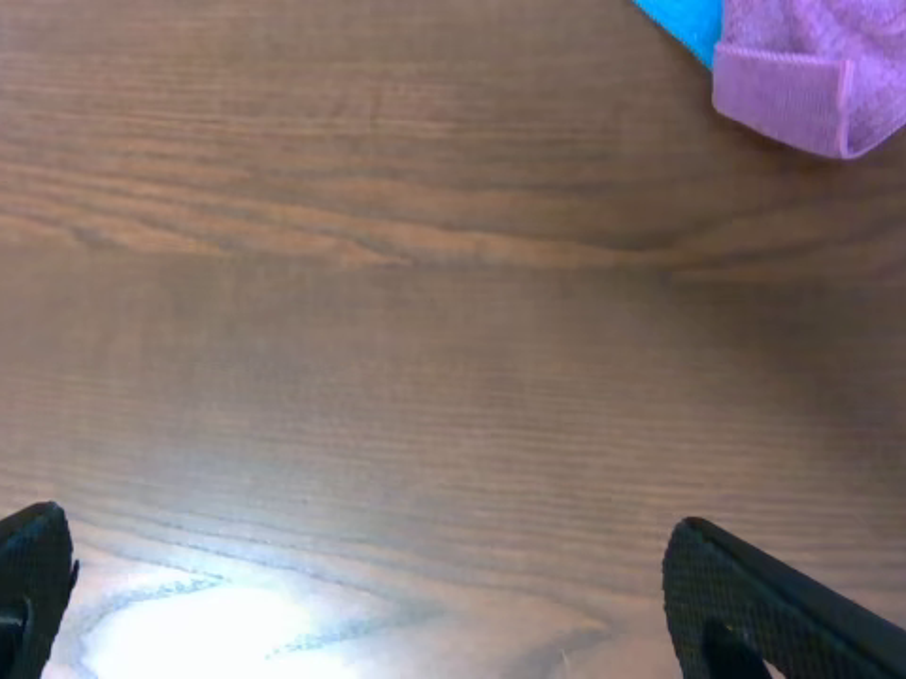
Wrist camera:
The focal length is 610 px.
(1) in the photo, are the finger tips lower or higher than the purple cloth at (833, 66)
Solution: lower
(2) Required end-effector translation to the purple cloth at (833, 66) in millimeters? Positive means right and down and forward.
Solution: (+228, -68, +256)
